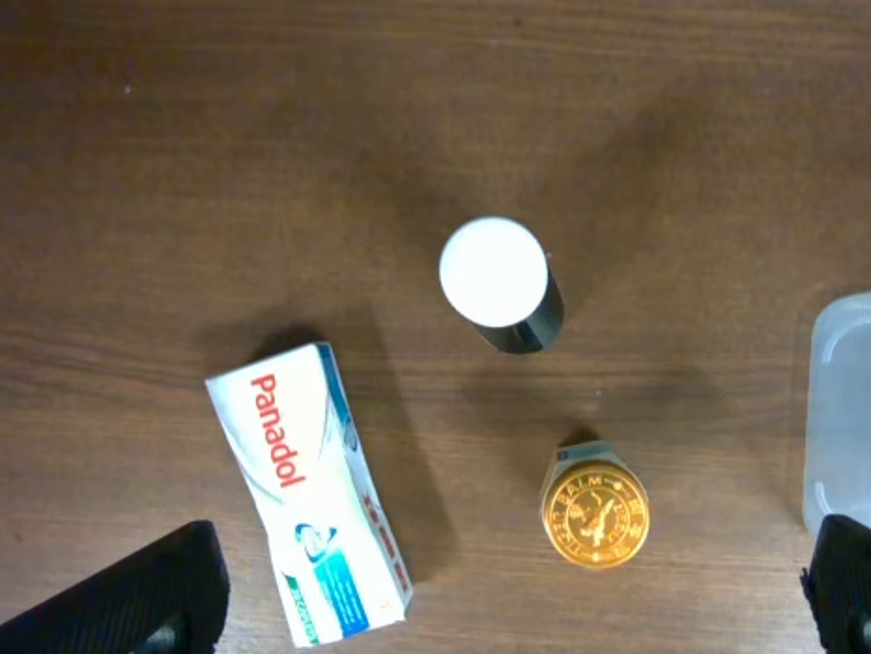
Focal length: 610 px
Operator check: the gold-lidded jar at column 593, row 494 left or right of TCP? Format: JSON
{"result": "right"}

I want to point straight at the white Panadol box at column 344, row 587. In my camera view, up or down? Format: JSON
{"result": "down"}

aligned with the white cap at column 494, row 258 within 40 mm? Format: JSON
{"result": true}

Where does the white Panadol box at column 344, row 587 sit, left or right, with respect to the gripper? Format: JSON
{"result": "left"}

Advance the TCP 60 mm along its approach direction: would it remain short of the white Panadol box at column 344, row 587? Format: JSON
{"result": true}

